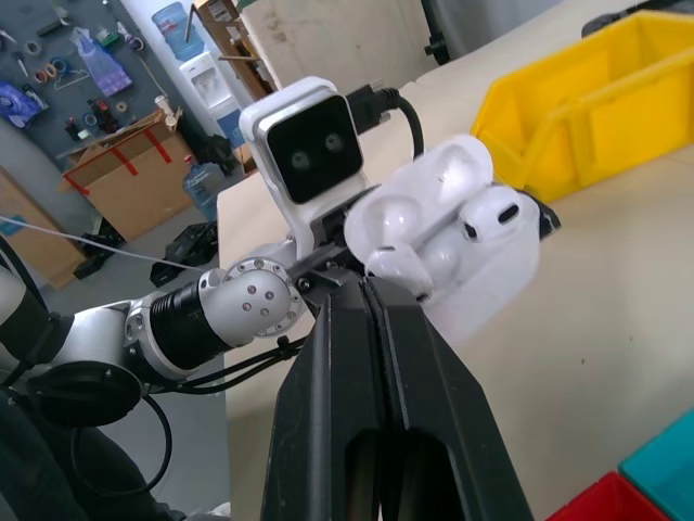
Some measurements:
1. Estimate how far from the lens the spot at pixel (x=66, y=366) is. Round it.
11 inches
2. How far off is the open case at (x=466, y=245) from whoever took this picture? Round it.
5 inches
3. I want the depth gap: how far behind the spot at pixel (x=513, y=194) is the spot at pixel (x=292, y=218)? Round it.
4 inches
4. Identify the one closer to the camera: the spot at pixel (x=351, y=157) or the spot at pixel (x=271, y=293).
the spot at pixel (x=351, y=157)
